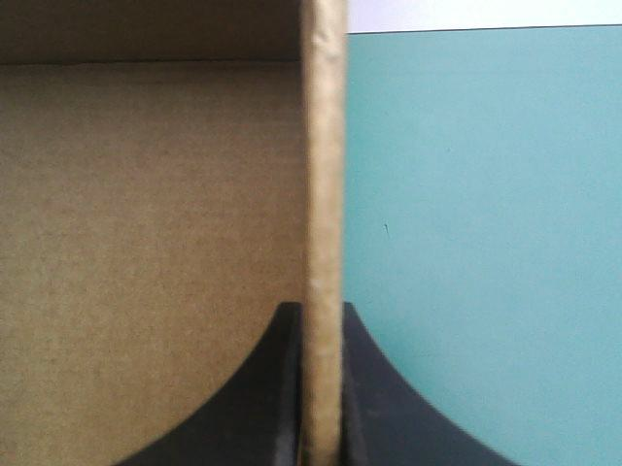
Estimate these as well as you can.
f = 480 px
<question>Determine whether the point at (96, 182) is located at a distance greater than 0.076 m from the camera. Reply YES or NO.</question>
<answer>YES.</answer>
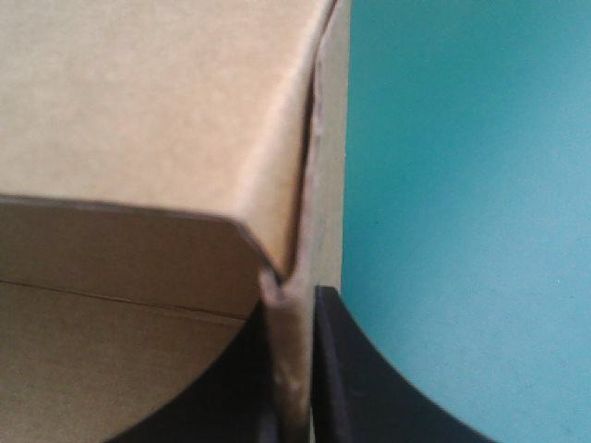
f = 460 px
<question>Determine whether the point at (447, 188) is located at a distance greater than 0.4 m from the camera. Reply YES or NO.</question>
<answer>NO.</answer>
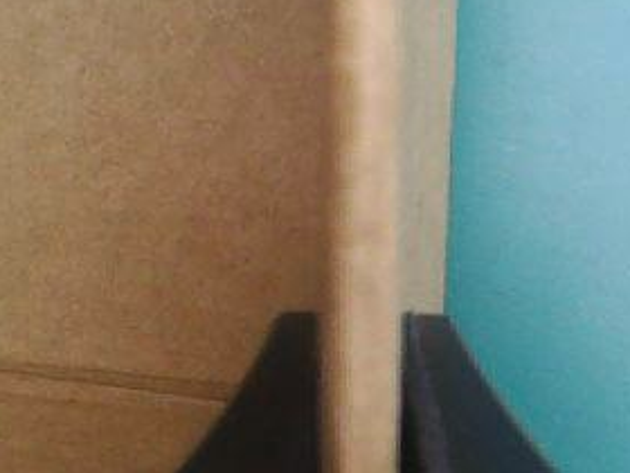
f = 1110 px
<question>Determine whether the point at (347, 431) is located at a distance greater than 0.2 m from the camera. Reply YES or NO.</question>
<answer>NO.</answer>
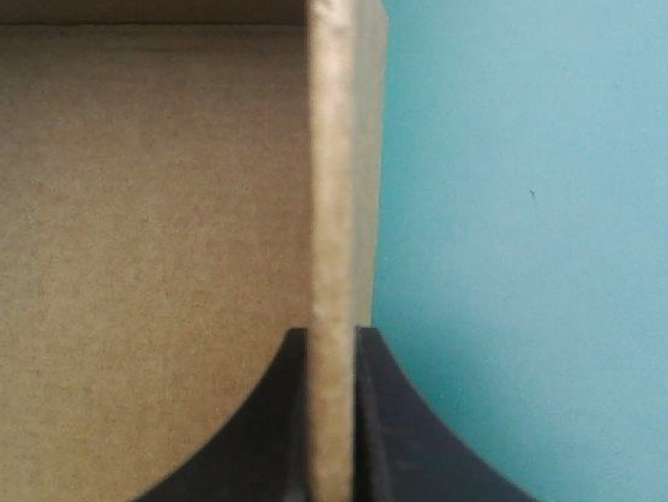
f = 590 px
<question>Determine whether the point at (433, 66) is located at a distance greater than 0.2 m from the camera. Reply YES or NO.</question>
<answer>YES.</answer>
